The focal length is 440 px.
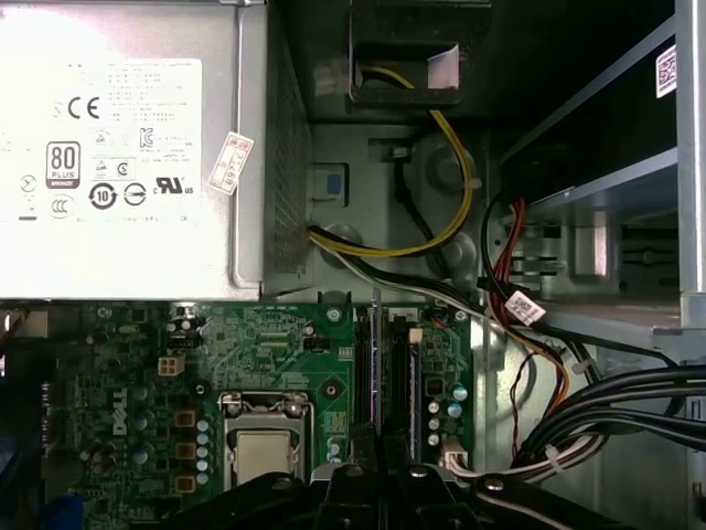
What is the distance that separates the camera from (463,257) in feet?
0.85

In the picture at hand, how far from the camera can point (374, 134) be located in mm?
263

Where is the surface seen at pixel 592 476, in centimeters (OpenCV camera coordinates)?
(15.0, 12.8, 26.8)

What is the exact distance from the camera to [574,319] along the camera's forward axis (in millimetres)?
160

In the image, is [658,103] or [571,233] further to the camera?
[571,233]

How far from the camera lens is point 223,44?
0.363 ft

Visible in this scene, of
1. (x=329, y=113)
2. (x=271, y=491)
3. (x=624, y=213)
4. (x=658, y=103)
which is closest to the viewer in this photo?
(x=271, y=491)

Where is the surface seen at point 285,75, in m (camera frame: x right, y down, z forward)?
(-0.022, -0.064, 0.143)

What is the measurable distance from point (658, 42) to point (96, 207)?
15.6 cm

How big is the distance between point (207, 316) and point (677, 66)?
0.757ft

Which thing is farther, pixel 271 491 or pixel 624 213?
pixel 624 213

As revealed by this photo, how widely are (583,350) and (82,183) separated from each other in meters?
0.22

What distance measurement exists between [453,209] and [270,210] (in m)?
0.17

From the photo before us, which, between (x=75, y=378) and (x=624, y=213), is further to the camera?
(x=75, y=378)

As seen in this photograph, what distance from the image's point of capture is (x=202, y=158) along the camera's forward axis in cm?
11.0

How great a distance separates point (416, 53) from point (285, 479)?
0.11 metres

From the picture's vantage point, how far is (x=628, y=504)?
0.27 m

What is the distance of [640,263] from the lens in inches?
10.12

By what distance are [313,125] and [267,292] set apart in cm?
17.4

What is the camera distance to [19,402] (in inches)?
7.40

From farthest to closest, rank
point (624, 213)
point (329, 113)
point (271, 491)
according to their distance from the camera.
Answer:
point (329, 113) > point (624, 213) > point (271, 491)

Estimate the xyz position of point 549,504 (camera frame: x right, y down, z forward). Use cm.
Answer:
(4.3, 5.0, 9.3)

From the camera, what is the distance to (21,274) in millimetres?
110
